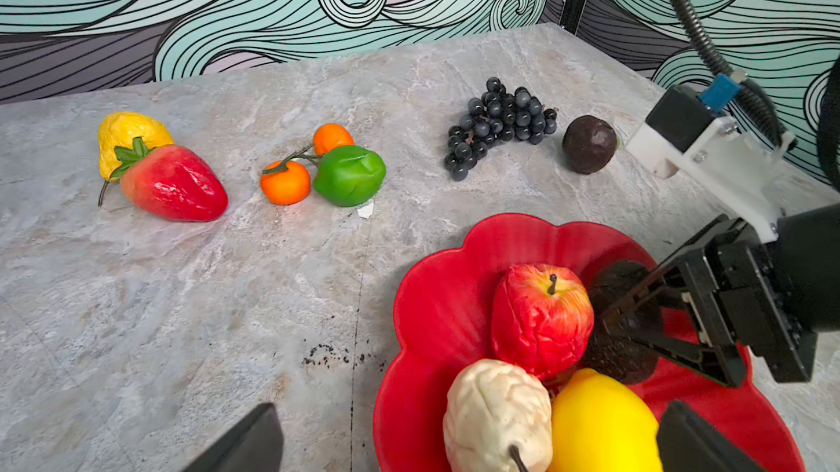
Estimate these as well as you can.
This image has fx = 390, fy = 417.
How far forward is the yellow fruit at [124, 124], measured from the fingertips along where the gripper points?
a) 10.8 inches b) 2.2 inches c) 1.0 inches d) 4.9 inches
a
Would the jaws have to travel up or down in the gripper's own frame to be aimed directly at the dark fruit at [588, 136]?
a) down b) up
a
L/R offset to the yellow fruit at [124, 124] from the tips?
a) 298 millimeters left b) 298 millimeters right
a
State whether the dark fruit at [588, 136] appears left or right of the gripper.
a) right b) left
a
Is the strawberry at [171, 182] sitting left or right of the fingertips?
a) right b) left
b
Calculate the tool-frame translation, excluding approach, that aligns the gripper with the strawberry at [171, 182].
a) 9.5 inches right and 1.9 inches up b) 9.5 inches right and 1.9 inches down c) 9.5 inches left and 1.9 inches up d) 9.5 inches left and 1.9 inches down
d
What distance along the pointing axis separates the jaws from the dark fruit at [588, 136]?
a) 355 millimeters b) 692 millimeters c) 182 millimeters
a
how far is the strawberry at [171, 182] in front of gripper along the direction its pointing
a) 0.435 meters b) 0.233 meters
b
